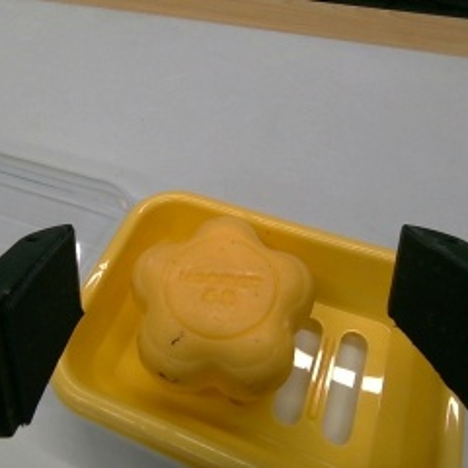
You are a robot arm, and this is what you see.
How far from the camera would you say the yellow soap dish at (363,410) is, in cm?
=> Approximately 15.0 cm.
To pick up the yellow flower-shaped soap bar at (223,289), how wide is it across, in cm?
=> Maybe 5.6 cm.
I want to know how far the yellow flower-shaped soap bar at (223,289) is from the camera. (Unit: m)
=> Roughly 0.139 m from the viewpoint.
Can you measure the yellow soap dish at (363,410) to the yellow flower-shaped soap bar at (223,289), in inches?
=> Somewhere around 2.7 in.
